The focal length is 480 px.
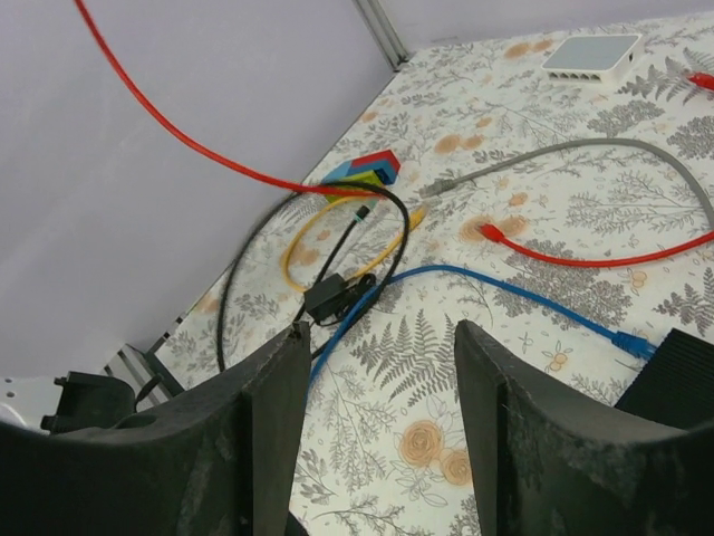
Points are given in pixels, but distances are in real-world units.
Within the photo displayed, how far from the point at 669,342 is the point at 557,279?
0.124 meters

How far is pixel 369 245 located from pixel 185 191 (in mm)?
356

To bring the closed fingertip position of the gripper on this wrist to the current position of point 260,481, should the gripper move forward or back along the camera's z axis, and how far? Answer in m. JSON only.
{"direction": "back", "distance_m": 0.056}

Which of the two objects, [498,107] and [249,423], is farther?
[498,107]

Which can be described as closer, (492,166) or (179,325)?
(492,166)

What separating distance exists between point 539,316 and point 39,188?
65.7 centimetres

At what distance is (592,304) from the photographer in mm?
393

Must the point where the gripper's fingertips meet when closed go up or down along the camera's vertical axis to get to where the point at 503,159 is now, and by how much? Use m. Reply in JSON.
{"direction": "up", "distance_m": 0.151}

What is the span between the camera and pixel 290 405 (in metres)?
0.120

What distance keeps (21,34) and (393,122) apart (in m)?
0.501

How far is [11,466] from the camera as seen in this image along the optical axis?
3.8 centimetres

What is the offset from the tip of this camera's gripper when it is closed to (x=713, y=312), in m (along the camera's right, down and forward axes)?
(0.254, 0.012, 0.188)

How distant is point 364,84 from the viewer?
37.44 inches

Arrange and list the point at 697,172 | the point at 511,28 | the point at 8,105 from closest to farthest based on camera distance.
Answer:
the point at 697,172
the point at 8,105
the point at 511,28

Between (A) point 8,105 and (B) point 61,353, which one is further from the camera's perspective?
(B) point 61,353

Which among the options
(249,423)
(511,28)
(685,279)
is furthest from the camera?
(511,28)

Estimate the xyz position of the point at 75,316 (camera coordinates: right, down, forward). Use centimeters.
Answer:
(-42.0, 7.3, 74.0)

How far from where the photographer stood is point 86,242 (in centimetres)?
72.2

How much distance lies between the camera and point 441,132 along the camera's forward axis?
26.79 inches

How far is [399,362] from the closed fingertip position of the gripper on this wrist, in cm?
32.7

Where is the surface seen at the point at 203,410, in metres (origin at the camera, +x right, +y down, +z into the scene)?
(-0.026, 0.024, 0.083)

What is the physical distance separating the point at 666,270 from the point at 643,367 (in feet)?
0.347

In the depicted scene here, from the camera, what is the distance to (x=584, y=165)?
1.623ft

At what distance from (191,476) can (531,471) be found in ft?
0.158

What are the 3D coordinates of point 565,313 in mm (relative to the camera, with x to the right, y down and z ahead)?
(173, 38, 392)

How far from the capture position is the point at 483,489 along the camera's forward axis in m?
0.106

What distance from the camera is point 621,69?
545mm
